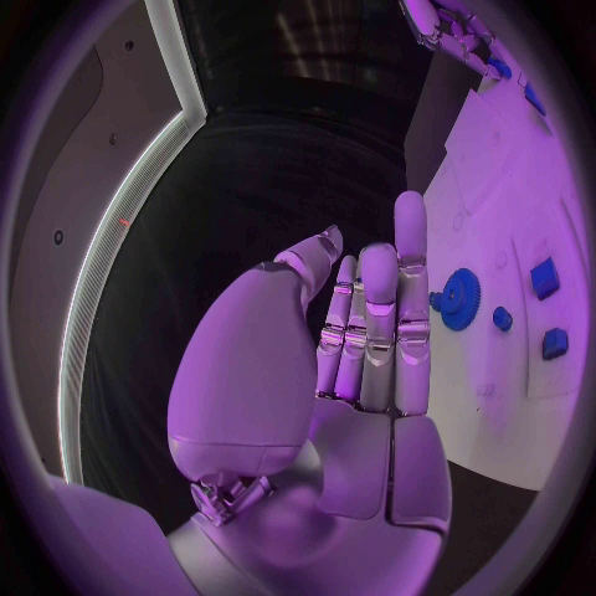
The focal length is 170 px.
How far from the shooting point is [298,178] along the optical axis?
0.755m

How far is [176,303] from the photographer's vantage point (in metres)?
0.622

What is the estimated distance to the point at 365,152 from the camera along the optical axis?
0.821 meters

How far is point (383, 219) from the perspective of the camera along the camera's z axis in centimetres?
68.9

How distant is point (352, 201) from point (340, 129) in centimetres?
55.1

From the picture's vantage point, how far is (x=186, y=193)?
2.551ft

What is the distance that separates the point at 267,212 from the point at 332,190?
0.312 metres

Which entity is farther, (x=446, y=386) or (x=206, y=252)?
(x=206, y=252)

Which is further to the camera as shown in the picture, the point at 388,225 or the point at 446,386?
the point at 388,225

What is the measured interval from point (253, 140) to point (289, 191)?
18.49 inches

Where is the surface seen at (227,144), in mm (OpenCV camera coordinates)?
(-472, -803, 867)

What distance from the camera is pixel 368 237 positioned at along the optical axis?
26.30 inches

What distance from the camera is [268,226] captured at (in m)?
0.688

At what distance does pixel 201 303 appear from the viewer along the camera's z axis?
2.030 ft

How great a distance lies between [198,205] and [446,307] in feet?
3.296

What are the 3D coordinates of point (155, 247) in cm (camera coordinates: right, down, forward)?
(-77.5, -22.2, 69.7)

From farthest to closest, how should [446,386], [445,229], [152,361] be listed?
[152,361] → [445,229] → [446,386]
